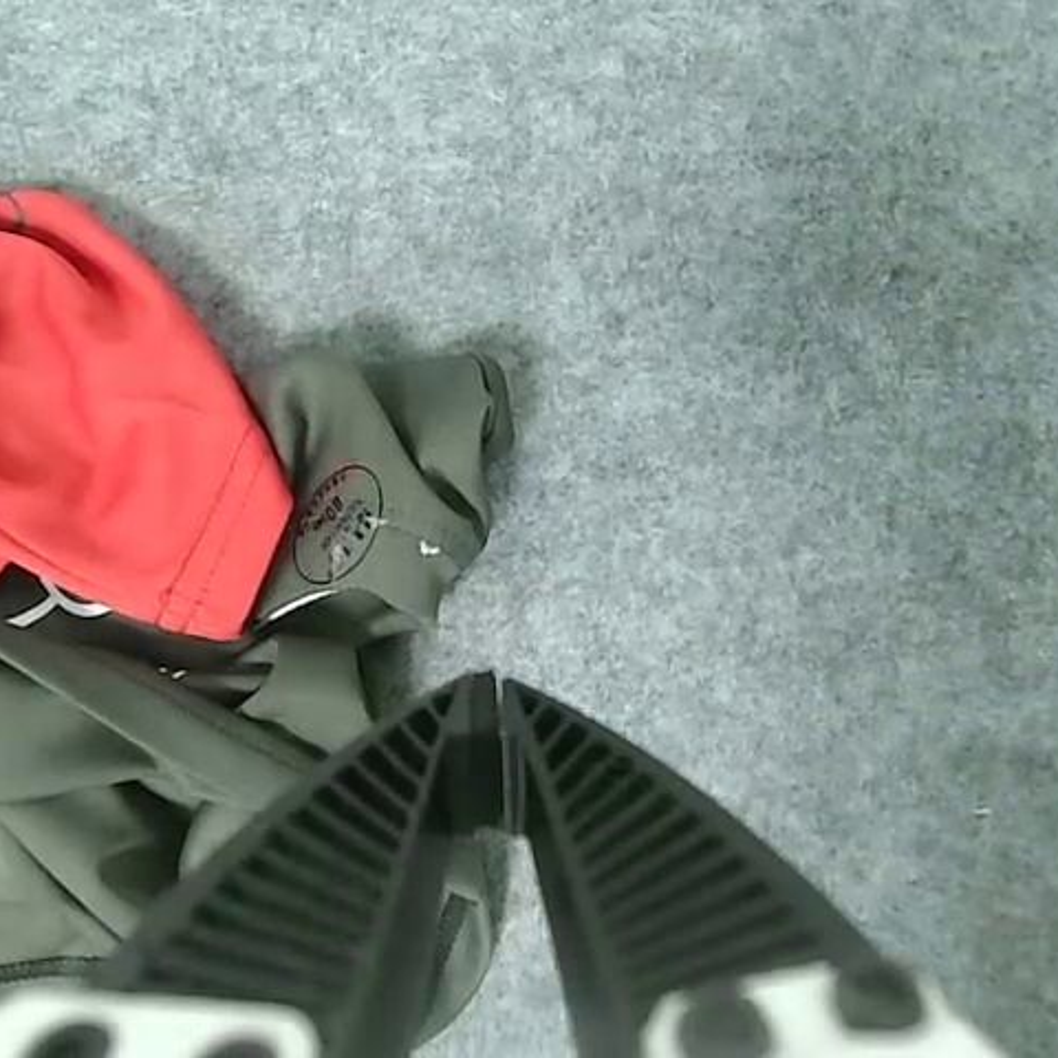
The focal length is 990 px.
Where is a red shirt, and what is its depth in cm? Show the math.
Pixel: (58, 424)
Edge pixels: (72, 201), (72, 589)
Apparent size = 589 - 201 = 388 px
Real size: about 9.6 cm
Depth = focal length * real size / apparent size = 990 * 9.6 / 388 = 24.5 cm
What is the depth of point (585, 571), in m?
0.259
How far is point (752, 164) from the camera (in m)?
0.251
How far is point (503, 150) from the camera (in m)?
0.255
